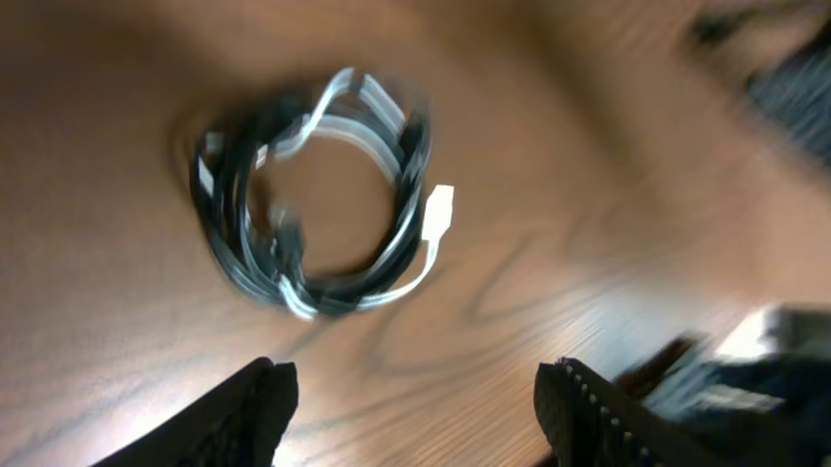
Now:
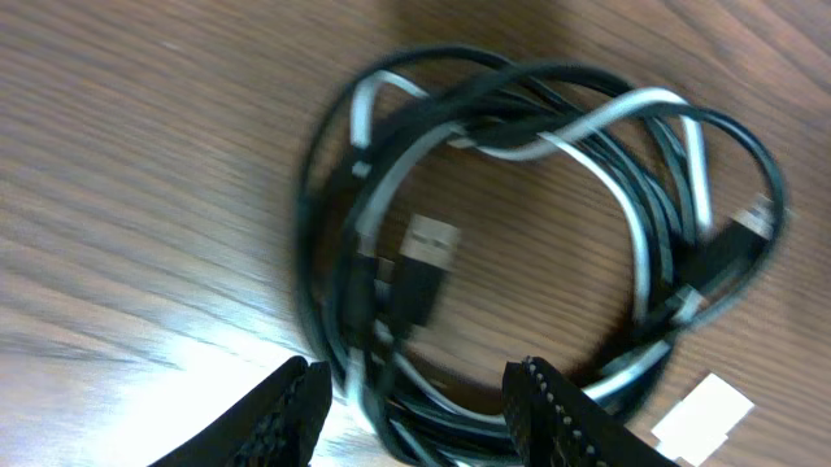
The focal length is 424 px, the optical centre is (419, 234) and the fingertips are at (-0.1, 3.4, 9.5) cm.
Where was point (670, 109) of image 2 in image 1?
[357, 76]
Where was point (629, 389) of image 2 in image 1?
[408, 232]
